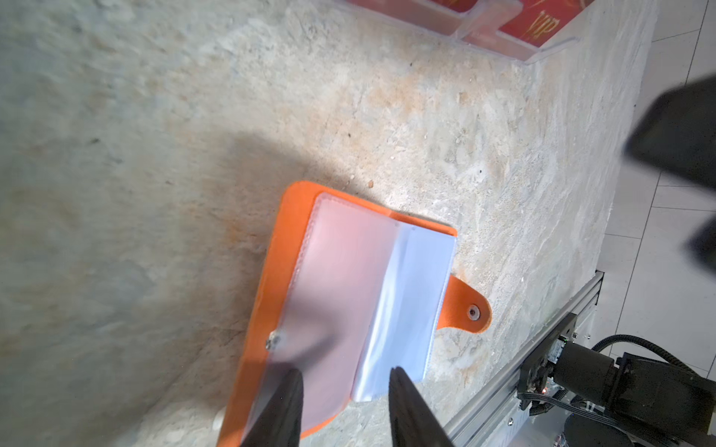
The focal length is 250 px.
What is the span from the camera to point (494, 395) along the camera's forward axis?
0.294 metres

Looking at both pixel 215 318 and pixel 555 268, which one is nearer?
pixel 215 318

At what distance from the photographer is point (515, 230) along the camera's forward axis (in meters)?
0.245

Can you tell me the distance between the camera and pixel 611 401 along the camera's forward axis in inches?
12.25

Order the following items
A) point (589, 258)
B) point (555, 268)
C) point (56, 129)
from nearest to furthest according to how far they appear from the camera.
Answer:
point (56, 129) < point (555, 268) < point (589, 258)

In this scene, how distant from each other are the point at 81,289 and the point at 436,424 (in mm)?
106

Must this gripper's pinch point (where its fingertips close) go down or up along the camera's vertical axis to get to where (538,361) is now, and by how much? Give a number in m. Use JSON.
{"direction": "down", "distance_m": 0.107}

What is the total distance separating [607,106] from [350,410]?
485 millimetres

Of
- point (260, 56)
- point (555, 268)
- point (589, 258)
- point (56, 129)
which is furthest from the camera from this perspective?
point (589, 258)

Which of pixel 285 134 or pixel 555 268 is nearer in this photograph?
pixel 285 134

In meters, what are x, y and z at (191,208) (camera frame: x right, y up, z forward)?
(-0.052, 0.009, 0.084)

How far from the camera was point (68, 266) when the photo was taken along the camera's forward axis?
7.0 centimetres

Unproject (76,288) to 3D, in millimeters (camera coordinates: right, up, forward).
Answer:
(-77, -13, 72)

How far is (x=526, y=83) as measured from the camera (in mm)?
201

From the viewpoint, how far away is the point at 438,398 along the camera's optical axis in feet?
0.709

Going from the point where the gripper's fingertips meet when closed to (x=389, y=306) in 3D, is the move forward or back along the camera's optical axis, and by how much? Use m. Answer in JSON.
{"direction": "forward", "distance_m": 0.044}

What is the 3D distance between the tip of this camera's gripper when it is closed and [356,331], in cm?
3.1

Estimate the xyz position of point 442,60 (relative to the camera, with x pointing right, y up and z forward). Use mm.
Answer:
(55, 94, 140)

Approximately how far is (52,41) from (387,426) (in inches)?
9.09

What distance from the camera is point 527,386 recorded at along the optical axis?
33.0cm

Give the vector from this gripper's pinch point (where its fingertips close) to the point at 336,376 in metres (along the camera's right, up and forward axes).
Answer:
(-0.003, -0.012, 0.027)

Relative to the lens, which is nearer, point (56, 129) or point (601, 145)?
point (56, 129)

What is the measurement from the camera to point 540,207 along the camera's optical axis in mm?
271

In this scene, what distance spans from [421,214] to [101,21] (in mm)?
148

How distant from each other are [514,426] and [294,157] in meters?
0.457

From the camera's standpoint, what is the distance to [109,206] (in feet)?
0.237

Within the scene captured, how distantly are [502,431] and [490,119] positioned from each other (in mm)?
361
